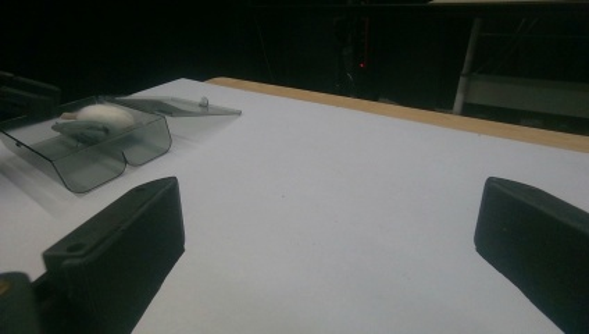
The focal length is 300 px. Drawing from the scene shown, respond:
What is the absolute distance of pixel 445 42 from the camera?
1.578m

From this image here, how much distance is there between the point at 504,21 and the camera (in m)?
1.492

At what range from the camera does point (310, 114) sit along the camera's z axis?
454mm

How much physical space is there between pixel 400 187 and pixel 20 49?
911mm

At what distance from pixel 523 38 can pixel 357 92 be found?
0.943 m

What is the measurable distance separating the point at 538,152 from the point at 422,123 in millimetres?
140

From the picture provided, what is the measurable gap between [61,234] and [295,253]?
0.204m

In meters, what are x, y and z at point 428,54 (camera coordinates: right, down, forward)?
(0.753, -0.626, 1.686)

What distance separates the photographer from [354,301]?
18.8 cm

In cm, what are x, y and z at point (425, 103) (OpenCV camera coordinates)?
(79.2, -37.9, 181.3)

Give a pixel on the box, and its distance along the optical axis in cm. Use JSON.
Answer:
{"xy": [104, 152], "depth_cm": 31.5}

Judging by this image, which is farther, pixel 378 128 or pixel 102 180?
pixel 378 128

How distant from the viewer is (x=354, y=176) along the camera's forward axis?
308 mm

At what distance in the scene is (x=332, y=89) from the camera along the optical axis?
196.8 centimetres

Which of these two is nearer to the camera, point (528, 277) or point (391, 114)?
point (528, 277)

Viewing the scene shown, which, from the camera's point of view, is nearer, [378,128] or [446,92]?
[378,128]

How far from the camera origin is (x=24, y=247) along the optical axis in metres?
0.247

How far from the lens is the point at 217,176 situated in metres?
0.324
